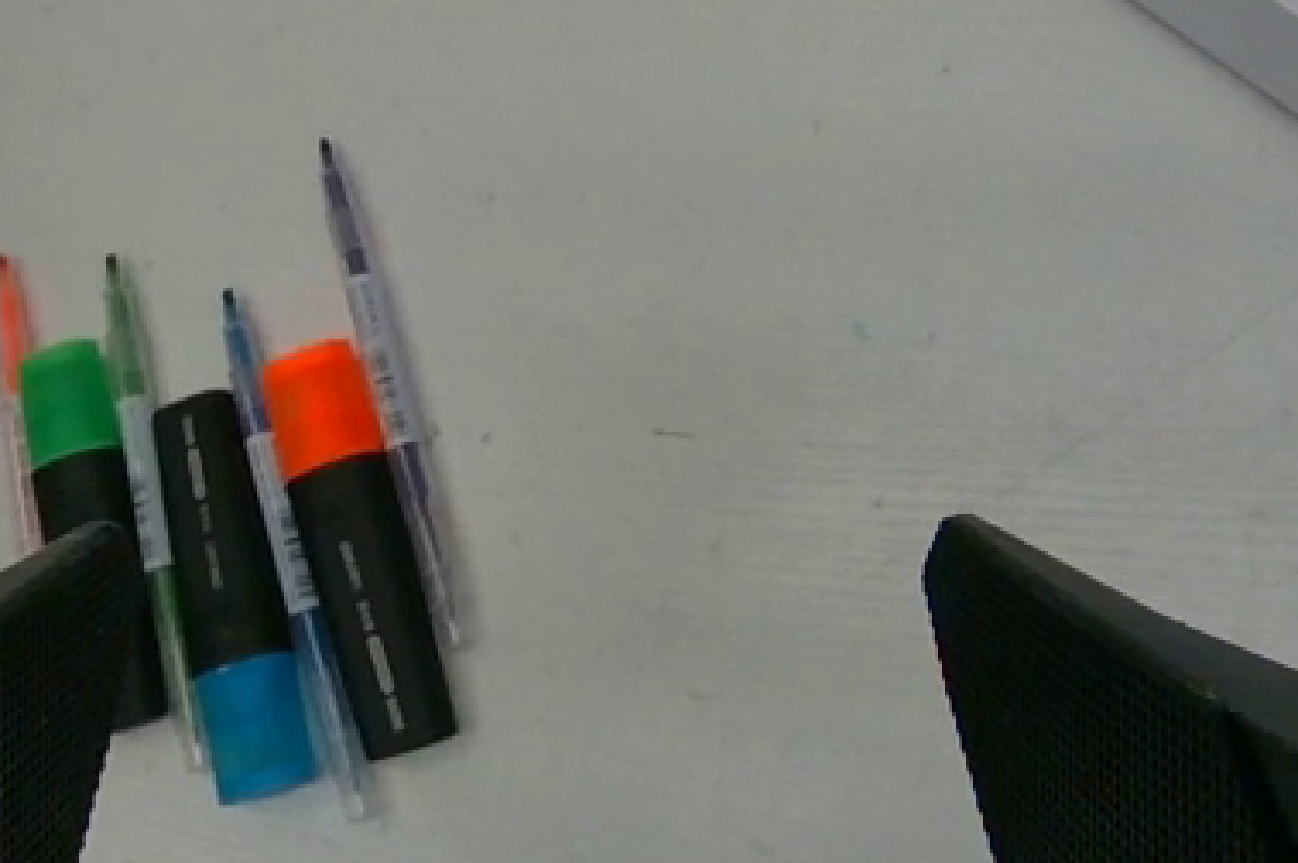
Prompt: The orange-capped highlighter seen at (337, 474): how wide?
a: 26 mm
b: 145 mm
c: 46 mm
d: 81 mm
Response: a

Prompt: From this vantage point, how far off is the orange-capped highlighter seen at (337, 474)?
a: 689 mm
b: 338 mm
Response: b

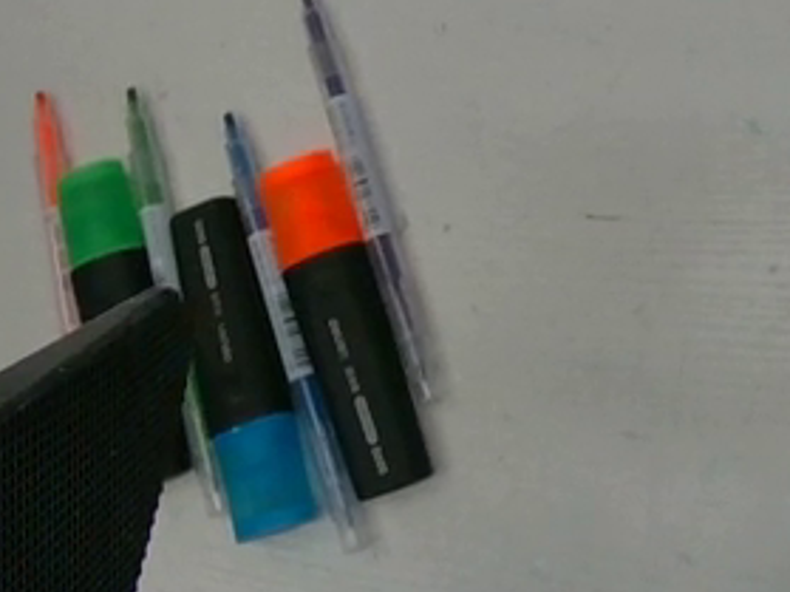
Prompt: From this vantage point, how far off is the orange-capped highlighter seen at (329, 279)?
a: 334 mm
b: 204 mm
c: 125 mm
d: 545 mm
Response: a

